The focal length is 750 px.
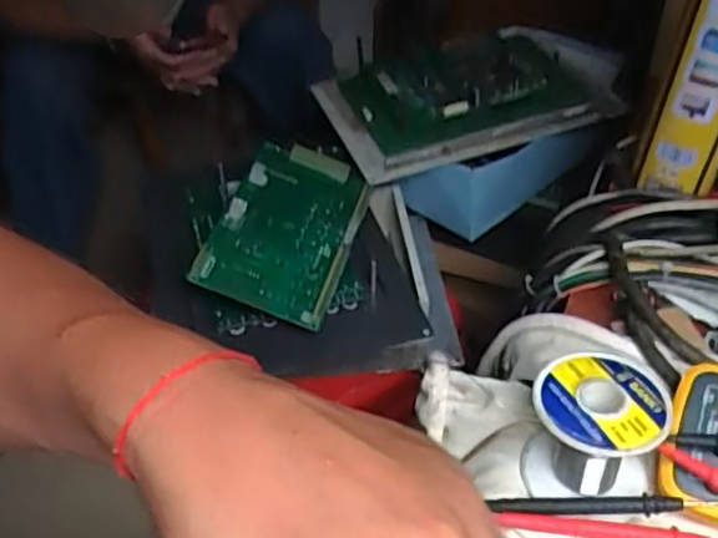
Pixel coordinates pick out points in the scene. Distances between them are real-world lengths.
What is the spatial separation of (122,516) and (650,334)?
33.60 inches

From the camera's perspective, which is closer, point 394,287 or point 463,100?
point 394,287

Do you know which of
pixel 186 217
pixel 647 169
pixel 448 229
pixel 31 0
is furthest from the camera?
pixel 31 0

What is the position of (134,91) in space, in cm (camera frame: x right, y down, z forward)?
(-43.6, -34.4, 145.9)

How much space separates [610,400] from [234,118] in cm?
147.7

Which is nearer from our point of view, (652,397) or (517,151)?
(652,397)

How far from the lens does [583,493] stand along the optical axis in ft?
1.30

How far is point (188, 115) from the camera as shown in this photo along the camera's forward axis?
1754 millimetres

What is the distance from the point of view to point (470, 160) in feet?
2.58

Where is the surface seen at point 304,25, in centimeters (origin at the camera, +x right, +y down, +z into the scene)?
(-8.7, -39.2, 120.9)

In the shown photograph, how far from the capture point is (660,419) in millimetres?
363

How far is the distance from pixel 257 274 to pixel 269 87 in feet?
1.95

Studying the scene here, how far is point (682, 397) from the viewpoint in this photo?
0.41 m

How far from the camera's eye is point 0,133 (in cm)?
114.5

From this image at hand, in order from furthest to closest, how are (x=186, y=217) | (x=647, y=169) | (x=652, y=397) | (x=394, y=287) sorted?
(x=186, y=217), (x=394, y=287), (x=647, y=169), (x=652, y=397)

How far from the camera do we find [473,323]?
955mm

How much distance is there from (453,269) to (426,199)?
111mm

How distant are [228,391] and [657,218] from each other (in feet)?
1.36

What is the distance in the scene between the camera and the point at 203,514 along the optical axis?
20.1cm

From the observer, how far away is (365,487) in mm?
198

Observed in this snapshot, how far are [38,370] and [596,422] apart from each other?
0.25 metres

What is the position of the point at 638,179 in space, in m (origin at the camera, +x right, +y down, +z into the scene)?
(0.233, -0.074, 0.627)

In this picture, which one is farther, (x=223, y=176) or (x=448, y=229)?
(x=448, y=229)
